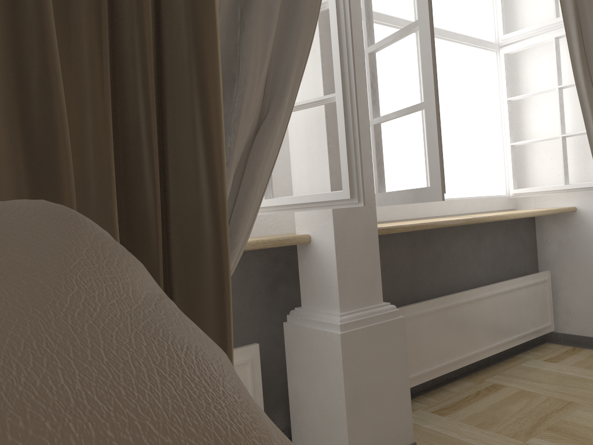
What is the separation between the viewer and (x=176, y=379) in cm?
19

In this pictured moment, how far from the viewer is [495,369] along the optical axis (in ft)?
8.67

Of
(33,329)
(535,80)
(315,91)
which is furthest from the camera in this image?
(535,80)

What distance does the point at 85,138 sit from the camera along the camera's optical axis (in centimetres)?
79

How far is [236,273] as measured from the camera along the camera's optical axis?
184 centimetres

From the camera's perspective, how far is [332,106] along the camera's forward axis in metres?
1.66

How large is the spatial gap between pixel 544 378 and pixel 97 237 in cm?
265

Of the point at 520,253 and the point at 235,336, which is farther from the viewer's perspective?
the point at 520,253

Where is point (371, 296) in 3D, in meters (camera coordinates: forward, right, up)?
(1.73, 0.25, -0.25)

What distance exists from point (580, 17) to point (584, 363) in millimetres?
1695

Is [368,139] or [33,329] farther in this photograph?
[368,139]

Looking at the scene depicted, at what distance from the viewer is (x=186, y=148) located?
861mm

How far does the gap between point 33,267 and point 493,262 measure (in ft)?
9.42

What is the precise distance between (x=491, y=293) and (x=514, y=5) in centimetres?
179

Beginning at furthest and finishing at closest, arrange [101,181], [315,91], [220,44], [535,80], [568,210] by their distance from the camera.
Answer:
1. [535,80]
2. [568,210]
3. [315,91]
4. [220,44]
5. [101,181]

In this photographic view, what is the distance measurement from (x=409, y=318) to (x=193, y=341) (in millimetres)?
2100

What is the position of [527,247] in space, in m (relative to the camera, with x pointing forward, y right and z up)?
(3.05, 1.37, -0.15)

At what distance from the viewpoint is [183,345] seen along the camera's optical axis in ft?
0.70

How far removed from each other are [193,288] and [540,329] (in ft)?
8.53

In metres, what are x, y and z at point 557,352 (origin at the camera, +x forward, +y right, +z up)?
(2.86, 1.45, -0.72)

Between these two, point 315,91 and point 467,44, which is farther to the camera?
point 467,44

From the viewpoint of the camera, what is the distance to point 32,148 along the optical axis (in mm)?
692

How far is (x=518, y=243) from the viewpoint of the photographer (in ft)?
9.79
